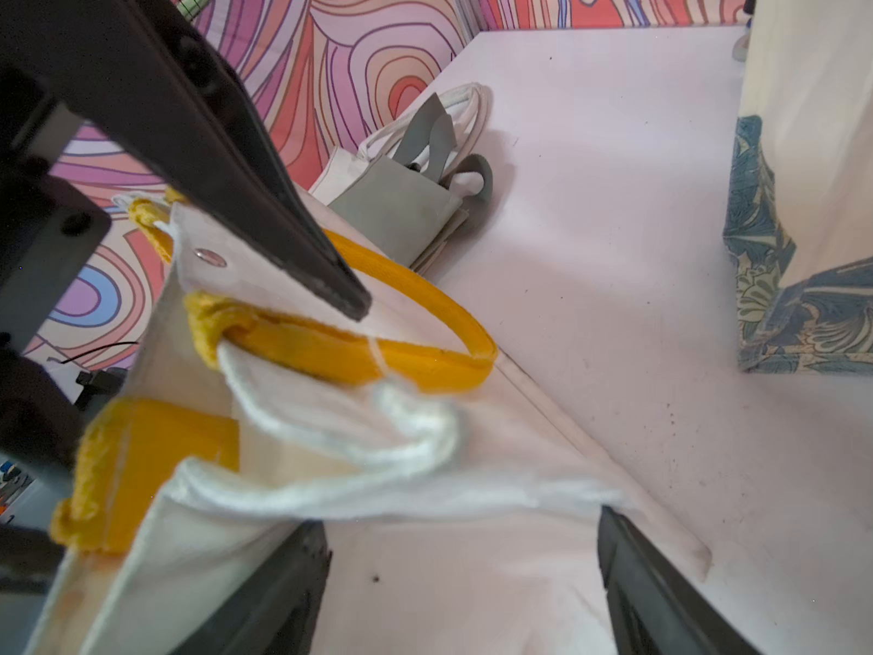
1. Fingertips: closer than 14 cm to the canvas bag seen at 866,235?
no
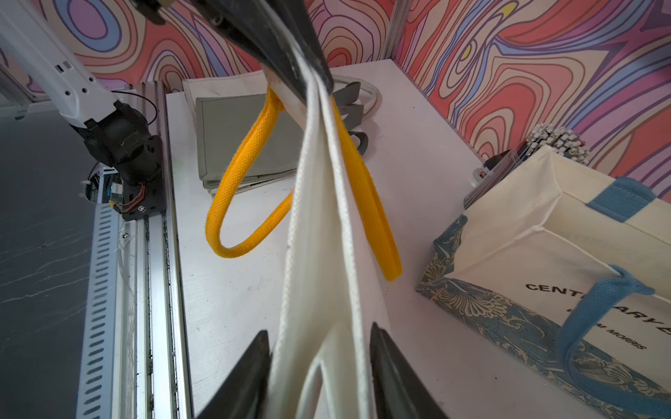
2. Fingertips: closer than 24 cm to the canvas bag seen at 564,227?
no
